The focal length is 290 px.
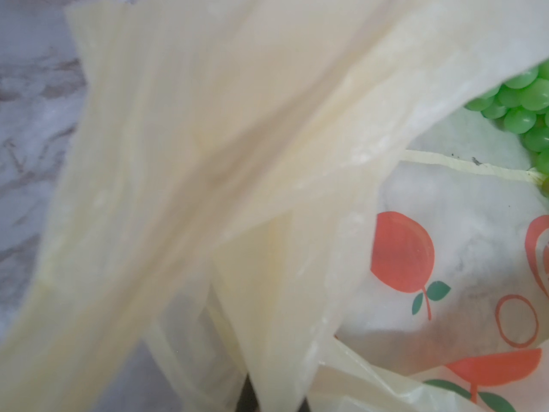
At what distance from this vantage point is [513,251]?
0.181 metres

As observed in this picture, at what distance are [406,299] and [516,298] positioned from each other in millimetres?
78

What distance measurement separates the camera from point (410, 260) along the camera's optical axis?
157mm

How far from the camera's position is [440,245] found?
16.5 centimetres

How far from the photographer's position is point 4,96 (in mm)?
123

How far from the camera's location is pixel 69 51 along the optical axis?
0.449 feet

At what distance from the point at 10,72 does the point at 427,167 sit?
0.218 meters

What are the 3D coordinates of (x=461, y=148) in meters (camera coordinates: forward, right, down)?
(0.191, 0.125, -0.036)

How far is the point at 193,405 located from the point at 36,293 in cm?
7.2

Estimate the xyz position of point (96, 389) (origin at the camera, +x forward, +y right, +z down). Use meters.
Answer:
(0.110, -0.066, 0.064)

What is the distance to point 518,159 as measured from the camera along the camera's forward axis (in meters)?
0.208

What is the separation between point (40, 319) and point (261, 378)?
0.295 feet

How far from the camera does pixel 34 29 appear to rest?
0.441 ft

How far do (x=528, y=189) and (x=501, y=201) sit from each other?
3.3 cm

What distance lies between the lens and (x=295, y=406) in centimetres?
6.9

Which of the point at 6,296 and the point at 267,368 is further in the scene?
the point at 6,296

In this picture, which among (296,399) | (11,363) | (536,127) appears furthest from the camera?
(536,127)

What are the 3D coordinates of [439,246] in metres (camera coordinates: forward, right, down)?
(0.164, 0.094, 0.021)

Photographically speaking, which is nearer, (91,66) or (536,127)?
(91,66)

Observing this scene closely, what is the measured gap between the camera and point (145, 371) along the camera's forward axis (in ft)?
0.379

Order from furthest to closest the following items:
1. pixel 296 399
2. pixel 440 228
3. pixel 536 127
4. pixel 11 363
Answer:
pixel 536 127
pixel 440 228
pixel 11 363
pixel 296 399

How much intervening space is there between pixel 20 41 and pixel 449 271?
0.241m

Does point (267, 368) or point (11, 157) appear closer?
point (267, 368)
